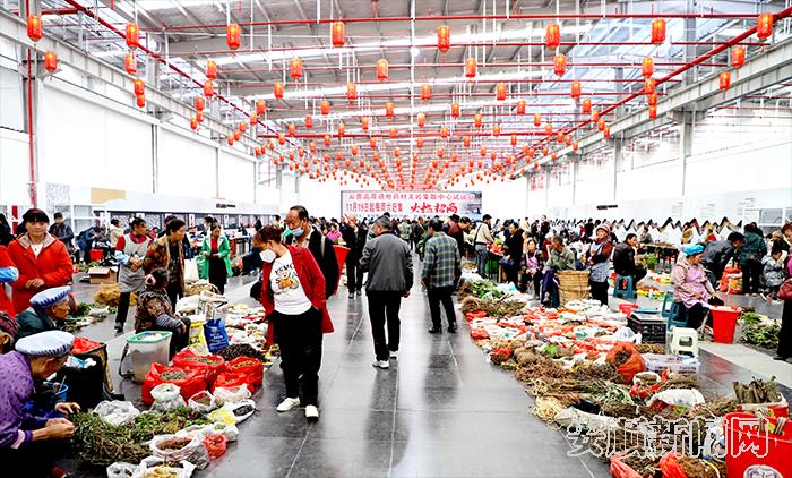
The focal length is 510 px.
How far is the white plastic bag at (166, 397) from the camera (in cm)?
401.6
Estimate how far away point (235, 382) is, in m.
4.523
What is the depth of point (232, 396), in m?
4.230
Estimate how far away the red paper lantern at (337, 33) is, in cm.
807.8
